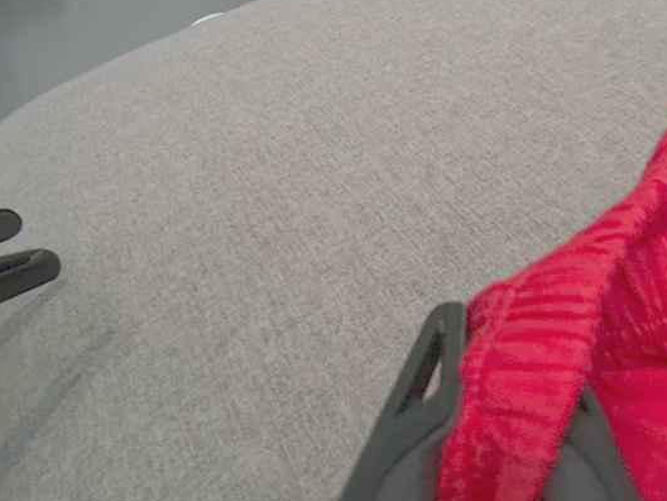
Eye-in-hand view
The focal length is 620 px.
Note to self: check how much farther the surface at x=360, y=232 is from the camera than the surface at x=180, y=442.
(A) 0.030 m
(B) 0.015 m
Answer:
(A) 0.030 m
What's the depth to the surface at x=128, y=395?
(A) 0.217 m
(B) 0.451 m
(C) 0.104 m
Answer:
(A) 0.217 m
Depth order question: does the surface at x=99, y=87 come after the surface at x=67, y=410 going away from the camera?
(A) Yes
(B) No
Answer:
(A) Yes
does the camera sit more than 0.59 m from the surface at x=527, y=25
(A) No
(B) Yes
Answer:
(A) No
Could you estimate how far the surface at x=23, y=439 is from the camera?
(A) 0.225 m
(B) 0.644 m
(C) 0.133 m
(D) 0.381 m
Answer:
(A) 0.225 m
